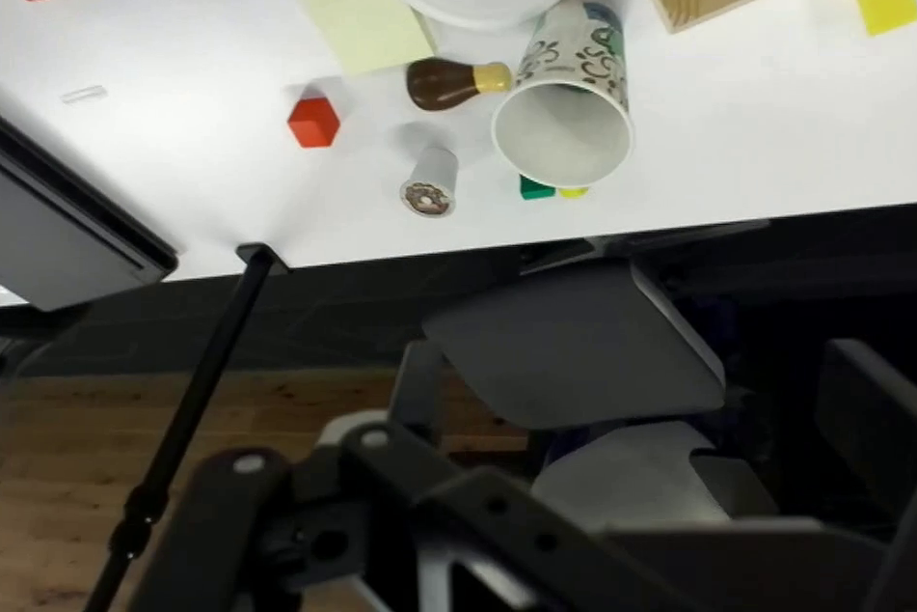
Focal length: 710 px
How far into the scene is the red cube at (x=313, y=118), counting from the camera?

Looks like 586 millimetres.

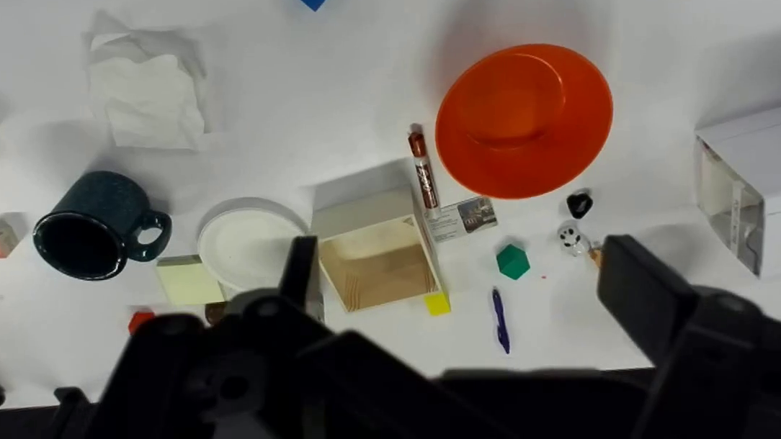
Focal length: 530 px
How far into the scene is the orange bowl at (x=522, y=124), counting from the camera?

Looks like 589 millimetres.

